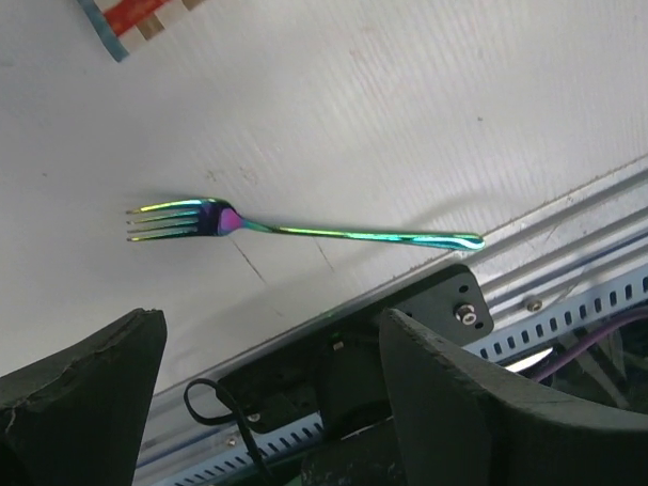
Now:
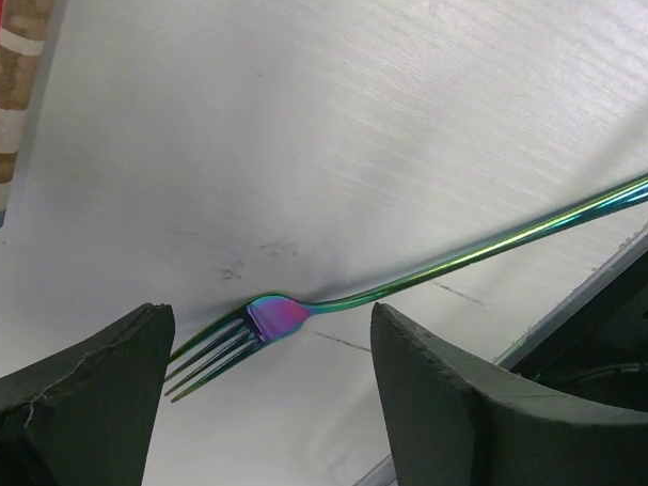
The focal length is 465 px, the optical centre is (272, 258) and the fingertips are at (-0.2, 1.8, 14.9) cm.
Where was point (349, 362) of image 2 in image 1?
[241, 276]
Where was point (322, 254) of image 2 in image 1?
[270, 191]
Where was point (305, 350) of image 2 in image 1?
[220, 253]
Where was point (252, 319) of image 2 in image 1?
[204, 212]
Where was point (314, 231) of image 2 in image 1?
[274, 173]
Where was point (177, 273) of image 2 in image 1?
[182, 157]
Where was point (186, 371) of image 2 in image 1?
[149, 224]
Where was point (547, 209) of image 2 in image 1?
[391, 227]
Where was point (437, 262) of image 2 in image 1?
[325, 229]
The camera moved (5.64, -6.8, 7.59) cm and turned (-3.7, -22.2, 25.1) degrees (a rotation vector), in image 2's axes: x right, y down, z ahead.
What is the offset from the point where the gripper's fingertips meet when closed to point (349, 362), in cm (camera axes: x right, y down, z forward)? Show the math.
In image 1: (241, 276)
Lens distortion: small
With the camera's turn undone = (241, 276) rotated by (3.7, 22.2, -25.1) degrees = (425, 218)
Parallax in y = 218 - 362 = -144 px
Pixels from centre = 218 - 258 = -40 px
Depth = (focal length * move down - pixels from centre * move ahead) / parallax = (465 * (-6.8) - (-40) * 7.59) / (-144) = (-3162 - (-303.6)) / (-144) = -2858.4 / (-144) = 19.9 cm
Right of the camera = (x - centre x) * depth / focal length = (349 - 272) * 19.9 / 465 = 3.3 cm
Down from the camera = (y - centre y) * depth / focal length = (362 - 258) * 19.9 / 465 = 4.5 cm
From the fingertips = (right, down, depth) - fingertips = (3.3, 4.5, 19.9) - (-0.2, 1.8, 14.9) = (3.5, 2.7, 5.0) cm
Between the fingers? no
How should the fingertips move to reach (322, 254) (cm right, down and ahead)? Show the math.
In image 1: (270, 191)
Lens distortion: small
With the camera's turn undone = (270, 191) rotated by (3.7, 22.2, -25.1) degrees = (415, 122)
Parallax in y = 122 - 254 = -132 px
Pixels from centre = 122 - 258 = -136 px
Depth = (focal length * move down - pixels from centre * move ahead) / parallax = (465 * (-6.8) - (-136) * 7.59) / (-132) = (-3162 - (-1032.24)) / (-132) = -2129.76 / (-132) = 16.1 cm
Right of the camera = (x - centre x) * depth / focal length = (322 - 272) * 16.1 / 465 = 1.7 cm
Down from the camera = (y - centre y) * depth / focal length = (254 - 258) * 16.1 / 465 = -0.1 cm
From the fingertips = (right, down, depth) - fingertips = (1.7, -0.1, 16.1) - (-0.2, 1.8, 14.9) = (1.9, -1.9, 1.2) cm
Between the fingers? no
